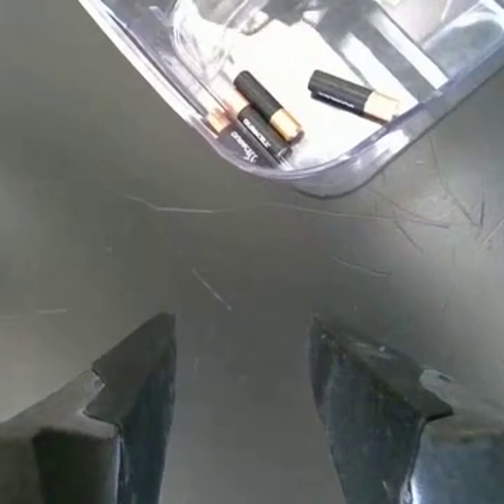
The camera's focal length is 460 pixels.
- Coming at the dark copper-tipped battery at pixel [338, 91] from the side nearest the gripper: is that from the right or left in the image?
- Left.
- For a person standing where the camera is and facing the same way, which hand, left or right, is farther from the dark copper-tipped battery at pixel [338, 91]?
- Left.
